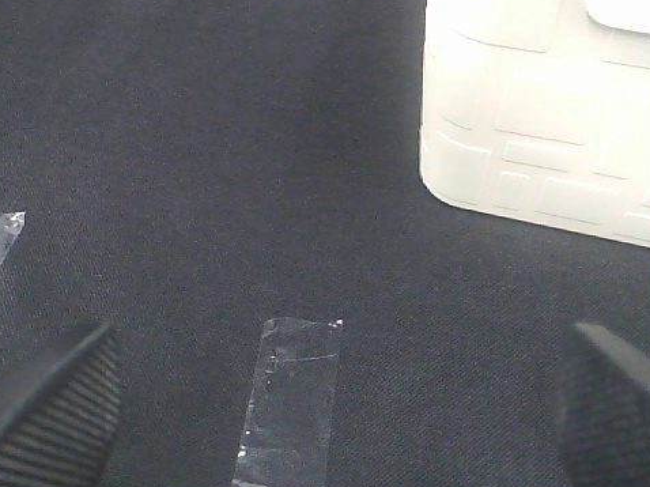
Where along the depth axis is the point at [70, 120], counting from the camera? In inches, please. Number only.
Answer: 18.9
What's farther from the viewpoint: the point at [45, 22] or the point at [6, 467]?
Answer: point at [45, 22]
I'd like to know which is nearer the camera: the mat located at [177, 97] or the point at [41, 287].
Answer: point at [41, 287]
closest to cam between the point at [3, 412] and the point at [488, 320]?
Answer: point at [3, 412]
Is the point at [70, 119] more distant from the camera than 8in?
Answer: yep
How far does the point at [6, 467] sit from the mat located at [177, 97]? In inches, please. Number only.
Answer: 17.1
